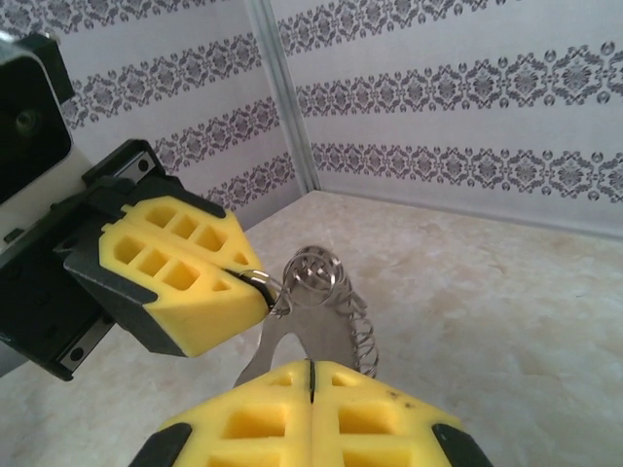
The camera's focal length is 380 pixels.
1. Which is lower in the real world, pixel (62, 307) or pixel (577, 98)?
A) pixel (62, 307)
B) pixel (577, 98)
B)
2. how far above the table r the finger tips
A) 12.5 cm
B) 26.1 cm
B)
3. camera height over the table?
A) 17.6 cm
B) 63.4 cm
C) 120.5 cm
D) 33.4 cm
D)
